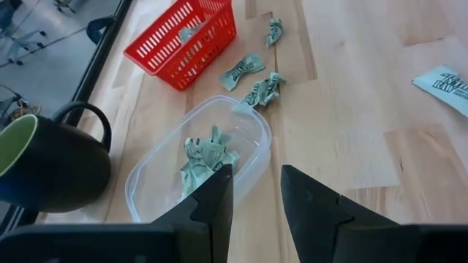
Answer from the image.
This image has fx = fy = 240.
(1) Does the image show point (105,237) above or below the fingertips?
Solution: In the image, point (105,237) is below the fingertips.
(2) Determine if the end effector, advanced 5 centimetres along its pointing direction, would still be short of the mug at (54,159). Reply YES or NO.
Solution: YES
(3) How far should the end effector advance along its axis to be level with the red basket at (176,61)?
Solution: Looks like 22.0 centimetres.
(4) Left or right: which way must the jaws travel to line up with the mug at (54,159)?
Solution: It's left for the mug at (54,159).
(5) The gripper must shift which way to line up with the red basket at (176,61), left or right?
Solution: Easy: left.
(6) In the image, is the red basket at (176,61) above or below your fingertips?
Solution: In the image, the red basket at (176,61) is above the fingertips.
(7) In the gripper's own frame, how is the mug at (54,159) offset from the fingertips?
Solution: It's 20.0 centimetres to the left, 5.3 centimetres down and 12.3 centimetres forward in the gripper's frame.
